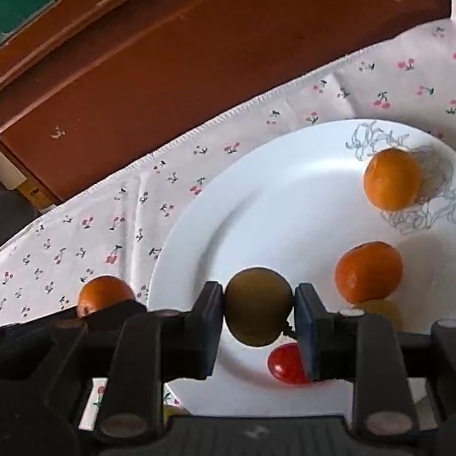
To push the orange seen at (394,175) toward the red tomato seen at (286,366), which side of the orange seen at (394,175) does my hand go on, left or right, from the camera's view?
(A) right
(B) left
(A)
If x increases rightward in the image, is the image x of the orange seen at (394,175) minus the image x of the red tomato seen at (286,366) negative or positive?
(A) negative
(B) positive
(B)
